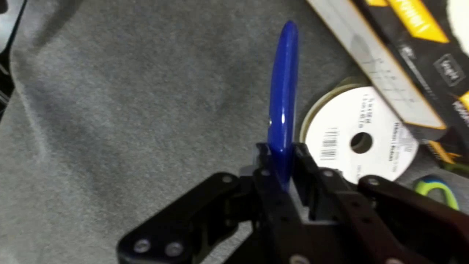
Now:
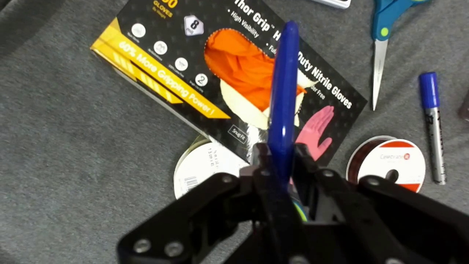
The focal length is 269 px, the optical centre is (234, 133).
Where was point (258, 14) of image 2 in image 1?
out of view
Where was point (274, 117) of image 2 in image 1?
moved
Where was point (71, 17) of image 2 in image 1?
out of view
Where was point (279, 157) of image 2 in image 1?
on the gripper
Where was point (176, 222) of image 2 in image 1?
on the gripper
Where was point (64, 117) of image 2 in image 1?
[197, 24]
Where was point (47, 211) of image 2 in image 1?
[158, 133]
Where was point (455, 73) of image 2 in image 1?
out of view
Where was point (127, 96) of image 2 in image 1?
[273, 9]
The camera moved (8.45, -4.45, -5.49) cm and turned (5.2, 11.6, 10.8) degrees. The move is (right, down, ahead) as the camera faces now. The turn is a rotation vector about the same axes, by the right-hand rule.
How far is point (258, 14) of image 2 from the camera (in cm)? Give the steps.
In image 1: out of view, so can't triangulate
Depth ≈ 24.6 cm
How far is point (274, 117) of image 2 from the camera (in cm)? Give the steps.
In image 1: it moved, so can't triangulate
Depth ≈ 15.9 cm
